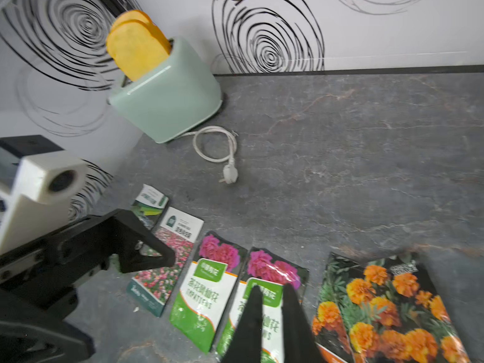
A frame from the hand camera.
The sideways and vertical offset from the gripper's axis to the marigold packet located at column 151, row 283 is 24 cm left and 27 cm down.
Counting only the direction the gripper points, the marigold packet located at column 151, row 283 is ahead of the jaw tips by 21 cm.
